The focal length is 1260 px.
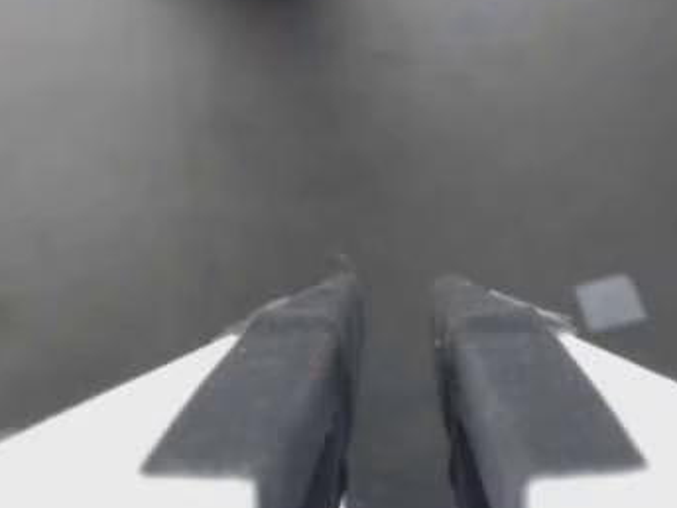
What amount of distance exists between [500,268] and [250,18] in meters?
0.162

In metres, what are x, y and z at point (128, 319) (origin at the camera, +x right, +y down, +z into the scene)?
(-0.072, 0.023, 0.436)

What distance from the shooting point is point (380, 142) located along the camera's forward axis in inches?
18.19

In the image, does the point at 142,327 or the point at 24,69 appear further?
the point at 24,69

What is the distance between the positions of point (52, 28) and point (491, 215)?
0.690ft

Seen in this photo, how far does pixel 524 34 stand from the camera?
18.95 inches

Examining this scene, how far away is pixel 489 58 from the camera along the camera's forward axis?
18.79 inches

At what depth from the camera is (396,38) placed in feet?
1.612

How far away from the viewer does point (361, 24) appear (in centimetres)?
49.9

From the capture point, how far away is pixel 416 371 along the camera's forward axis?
1.328 feet

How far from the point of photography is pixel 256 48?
50.1cm

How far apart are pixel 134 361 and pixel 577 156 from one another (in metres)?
0.169

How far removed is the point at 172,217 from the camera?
0.459 m

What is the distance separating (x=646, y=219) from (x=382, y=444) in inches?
4.71

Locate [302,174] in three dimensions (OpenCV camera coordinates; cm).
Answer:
(-1.3, -2.9, 46.0)

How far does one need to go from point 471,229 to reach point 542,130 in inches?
1.96

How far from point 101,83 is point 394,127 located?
0.122 m

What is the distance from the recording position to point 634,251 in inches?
16.41

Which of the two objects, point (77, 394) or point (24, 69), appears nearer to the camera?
point (77, 394)

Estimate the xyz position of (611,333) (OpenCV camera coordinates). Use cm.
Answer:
(8.8, 2.6, 40.1)
